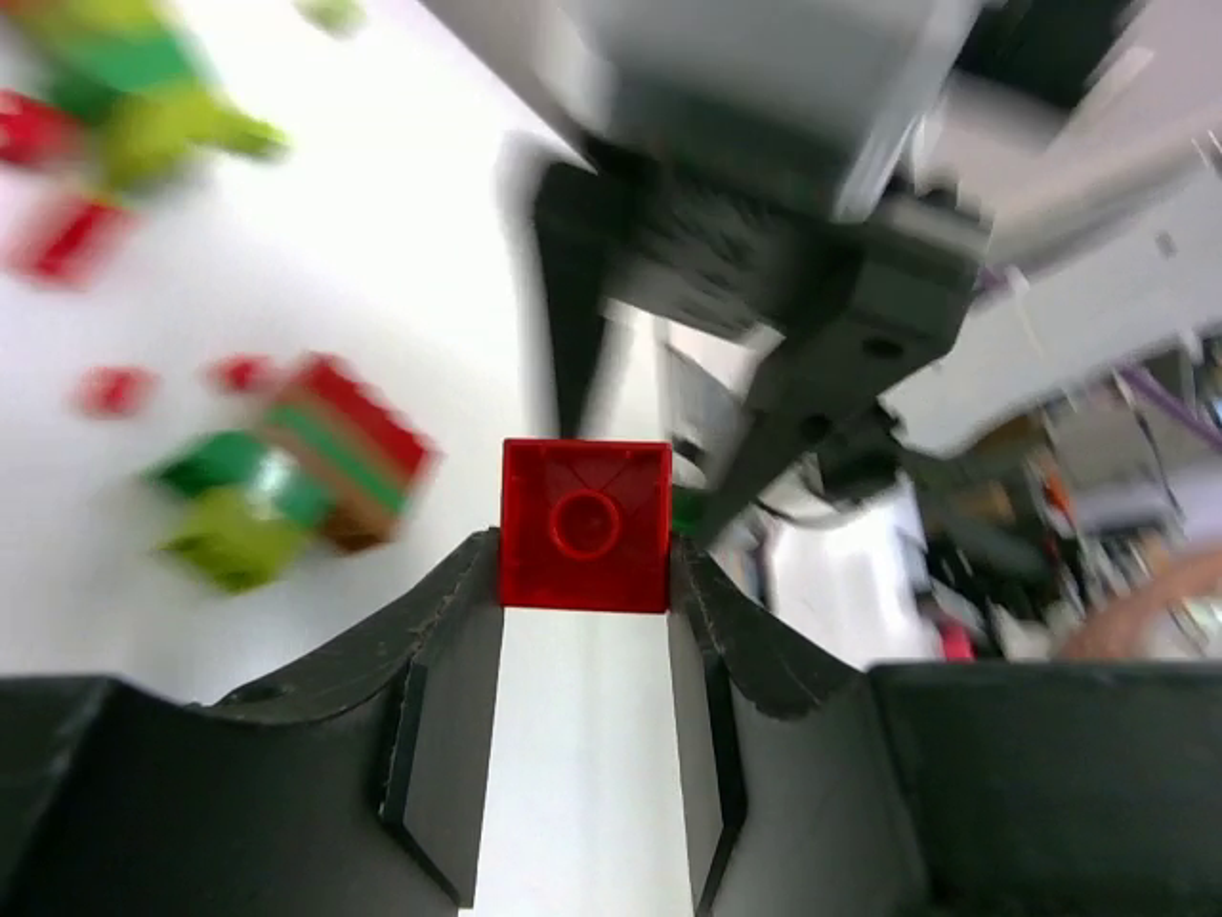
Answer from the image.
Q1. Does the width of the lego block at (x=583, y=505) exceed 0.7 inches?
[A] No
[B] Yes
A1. [B] Yes

